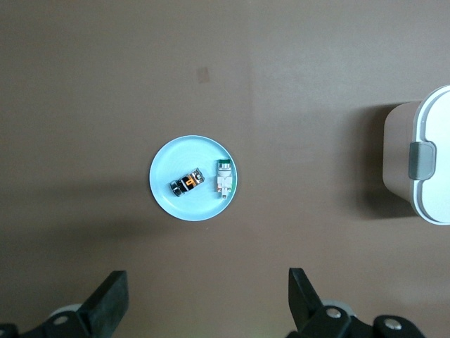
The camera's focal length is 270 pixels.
Q1. Determine the axial distance between the fingertips and the small white-and-green component at pixel (223, 165).
A1. 15.9 in.

Q2. Determine the axial distance between the fingertips and the light blue plate at pixel (185, 154).
A2. 16.6 in.

Q3. pointing at the small white-and-green component at pixel (223, 165): required horizontal and vertical move
A3. 0.1 in right, 1.6 in up.

Q4. Left or right: where is the light blue plate at pixel (185, 154) relative to the jaws?
A4. Left.

